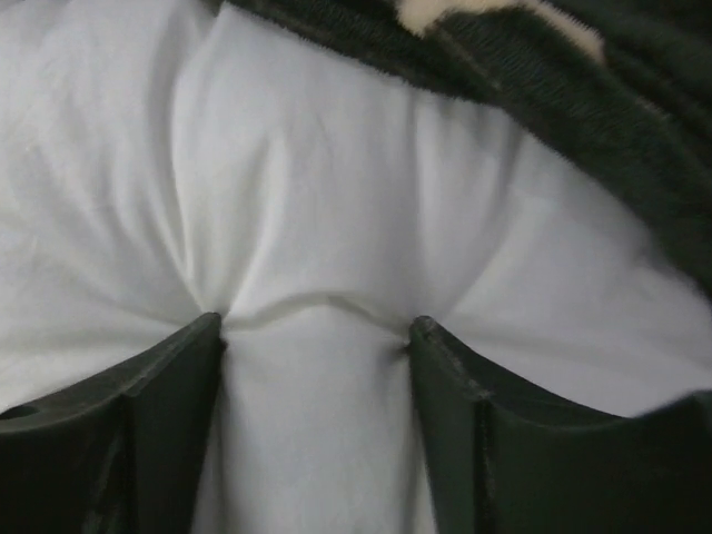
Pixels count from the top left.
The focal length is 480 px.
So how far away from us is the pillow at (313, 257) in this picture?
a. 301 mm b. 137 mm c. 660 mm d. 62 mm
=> b
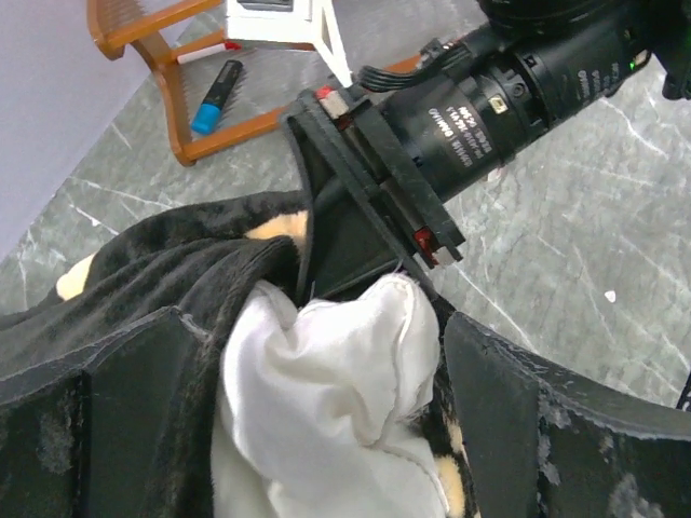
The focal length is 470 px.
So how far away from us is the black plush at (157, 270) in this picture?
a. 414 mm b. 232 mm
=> b
